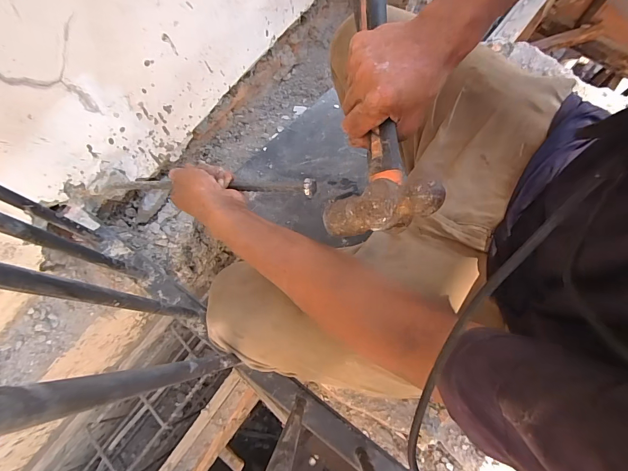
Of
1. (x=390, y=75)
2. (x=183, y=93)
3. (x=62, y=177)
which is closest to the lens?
(x=390, y=75)

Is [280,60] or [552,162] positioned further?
[280,60]

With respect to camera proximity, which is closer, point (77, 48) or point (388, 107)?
point (388, 107)

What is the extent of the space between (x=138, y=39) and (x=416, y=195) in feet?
1.50

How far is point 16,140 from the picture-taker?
16.63 inches

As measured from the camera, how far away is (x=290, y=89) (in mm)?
914

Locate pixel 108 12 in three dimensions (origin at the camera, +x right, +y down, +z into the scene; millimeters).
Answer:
(-257, -279, 427)

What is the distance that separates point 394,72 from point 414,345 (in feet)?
0.76

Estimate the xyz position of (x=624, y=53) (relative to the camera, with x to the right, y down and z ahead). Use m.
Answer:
(1.313, -0.772, 1.446)

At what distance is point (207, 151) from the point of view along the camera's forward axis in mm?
811

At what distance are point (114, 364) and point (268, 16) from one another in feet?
2.61

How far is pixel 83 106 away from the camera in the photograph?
18.39 inches

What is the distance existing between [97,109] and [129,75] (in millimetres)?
67

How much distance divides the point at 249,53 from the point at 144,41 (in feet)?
0.81

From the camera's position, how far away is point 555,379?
0.19m

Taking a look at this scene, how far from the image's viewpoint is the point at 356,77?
1.016 ft

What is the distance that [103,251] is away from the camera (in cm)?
53.6

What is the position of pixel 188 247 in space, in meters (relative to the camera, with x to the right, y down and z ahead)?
(-0.278, 0.026, 0.759)

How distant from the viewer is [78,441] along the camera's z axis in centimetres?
81.6

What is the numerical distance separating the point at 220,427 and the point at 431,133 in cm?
78.5

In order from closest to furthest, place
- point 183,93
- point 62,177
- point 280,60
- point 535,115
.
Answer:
1. point 535,115
2. point 62,177
3. point 183,93
4. point 280,60

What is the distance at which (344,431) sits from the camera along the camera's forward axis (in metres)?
0.46

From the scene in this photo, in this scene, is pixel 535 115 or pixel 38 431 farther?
pixel 38 431
